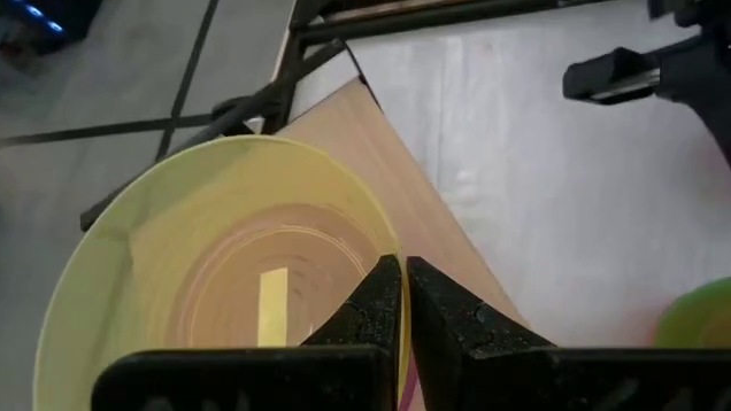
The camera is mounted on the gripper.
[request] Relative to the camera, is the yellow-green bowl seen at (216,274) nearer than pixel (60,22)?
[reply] Yes
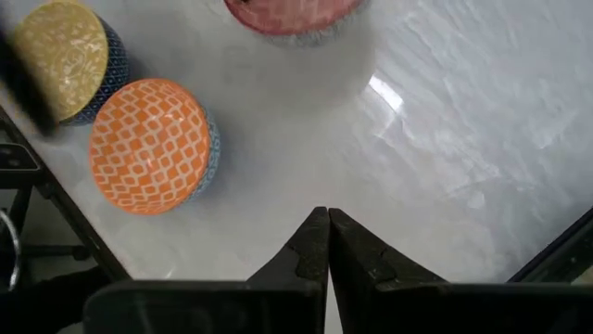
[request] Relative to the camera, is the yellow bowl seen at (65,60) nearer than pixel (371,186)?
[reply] No
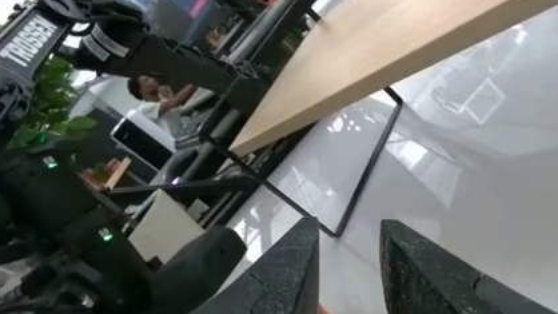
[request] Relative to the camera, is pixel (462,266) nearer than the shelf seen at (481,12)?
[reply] Yes
